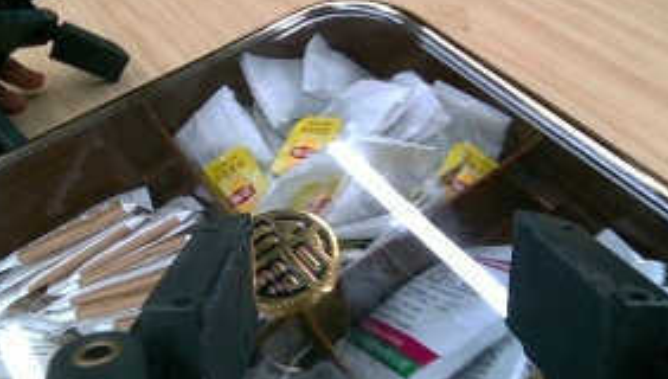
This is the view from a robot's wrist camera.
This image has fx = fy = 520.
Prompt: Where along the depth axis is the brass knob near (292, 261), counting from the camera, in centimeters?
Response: 14.0 centimeters.

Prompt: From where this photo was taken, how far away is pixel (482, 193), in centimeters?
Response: 20.1 centimeters.

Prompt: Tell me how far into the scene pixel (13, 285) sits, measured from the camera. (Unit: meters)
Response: 0.201 meters.

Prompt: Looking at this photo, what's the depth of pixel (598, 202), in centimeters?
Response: 20.1 centimeters.

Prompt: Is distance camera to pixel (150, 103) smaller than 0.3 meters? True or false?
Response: True.

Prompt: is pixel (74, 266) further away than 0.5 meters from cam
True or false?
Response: False.

